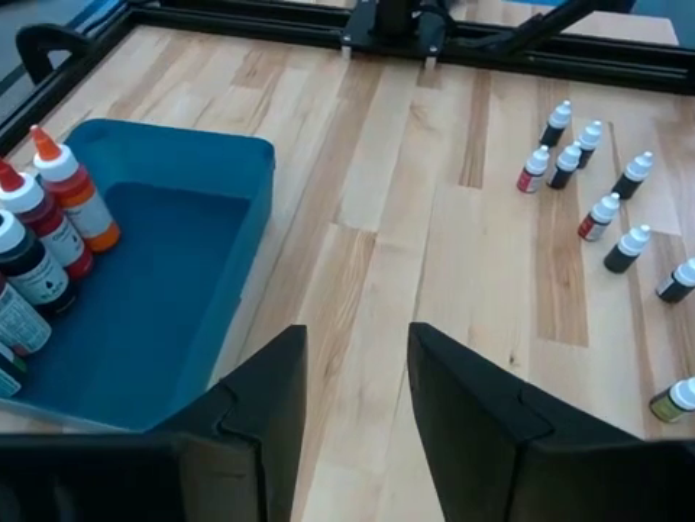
1. In the approach direction, what's the distance between the fingertips and the red-tipped bottle at (20, 195)? Use m. Answer in JSON.
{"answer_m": 0.224}
2. which way to nudge the arm for the small bottle at (689, 393), left or right
Answer in JSON.
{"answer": "right"}
3. How far left or right should I steer the arm to line up with the red-tipped bottle at (20, 195)? Use m. Answer in JSON. Use signs: + is left.
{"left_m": 0.218}
4. Is the orange bottle at (65, 179) on the gripper's right or left side? Answer in JSON.
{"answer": "left"}
5. how far ahead of the gripper tips is the small bottle at (689, 393) along its axis
Use m. Answer in JSON.
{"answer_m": 0.153}
6. how much further forward from fingertips to the orange bottle at (65, 179)
Use m. Answer in JSON.
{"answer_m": 0.254}
